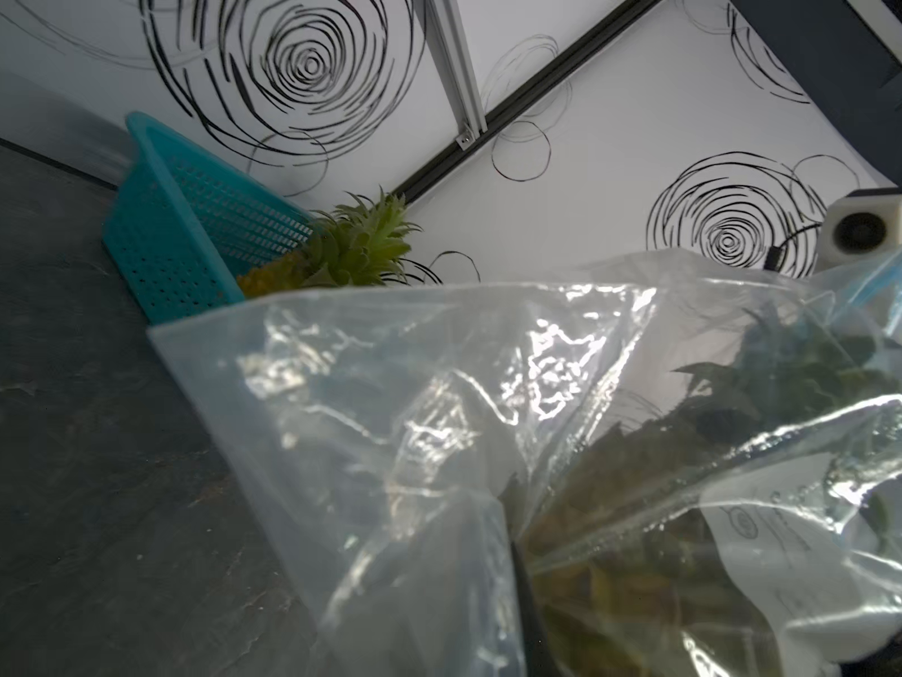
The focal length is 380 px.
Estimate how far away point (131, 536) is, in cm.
23.6
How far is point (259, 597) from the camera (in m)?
0.282
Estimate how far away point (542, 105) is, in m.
0.760
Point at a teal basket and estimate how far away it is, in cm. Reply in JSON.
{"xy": [176, 229], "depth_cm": 30.3}
